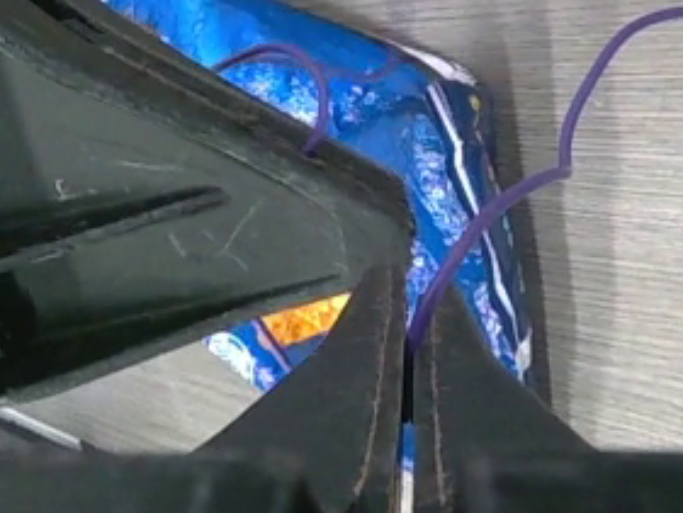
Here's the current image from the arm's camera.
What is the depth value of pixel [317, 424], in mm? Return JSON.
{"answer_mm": 88}
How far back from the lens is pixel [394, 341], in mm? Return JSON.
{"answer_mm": 113}
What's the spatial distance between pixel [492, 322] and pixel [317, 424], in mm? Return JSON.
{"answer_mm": 227}
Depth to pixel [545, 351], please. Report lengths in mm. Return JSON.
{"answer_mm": 345}
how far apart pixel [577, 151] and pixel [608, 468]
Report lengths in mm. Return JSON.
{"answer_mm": 284}
